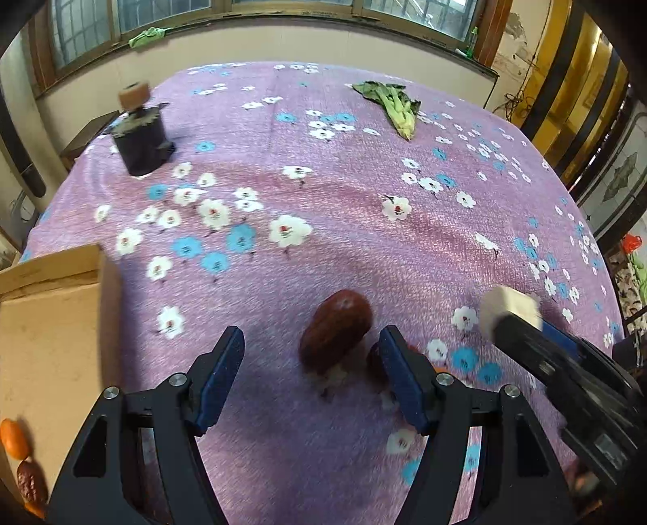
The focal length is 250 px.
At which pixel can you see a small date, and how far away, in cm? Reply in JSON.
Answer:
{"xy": [374, 362], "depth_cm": 13.3}

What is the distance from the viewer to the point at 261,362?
130 mm

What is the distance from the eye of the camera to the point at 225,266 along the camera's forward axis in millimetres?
158

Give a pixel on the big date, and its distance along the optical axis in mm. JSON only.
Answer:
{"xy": [335, 330], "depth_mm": 120}

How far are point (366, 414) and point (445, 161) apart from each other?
28.4cm

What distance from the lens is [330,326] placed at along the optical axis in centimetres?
12.1

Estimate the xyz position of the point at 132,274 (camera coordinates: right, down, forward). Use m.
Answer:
(-0.128, 0.007, 0.146)

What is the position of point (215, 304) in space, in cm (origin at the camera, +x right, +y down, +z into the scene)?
(-5.9, 2.4, 14.4)

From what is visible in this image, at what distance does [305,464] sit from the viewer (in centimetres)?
10.2

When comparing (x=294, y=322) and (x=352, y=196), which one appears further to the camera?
(x=352, y=196)

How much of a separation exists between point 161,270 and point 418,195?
223mm

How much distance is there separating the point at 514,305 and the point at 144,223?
0.837 feet

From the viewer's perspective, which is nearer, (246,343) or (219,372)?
(219,372)

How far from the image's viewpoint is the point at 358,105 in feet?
1.006

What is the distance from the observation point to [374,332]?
0.144 m

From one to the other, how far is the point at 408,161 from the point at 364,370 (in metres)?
0.217

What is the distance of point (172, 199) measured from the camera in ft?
0.572

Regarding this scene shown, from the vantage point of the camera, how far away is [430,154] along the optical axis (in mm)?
256

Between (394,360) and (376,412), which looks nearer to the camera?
(394,360)
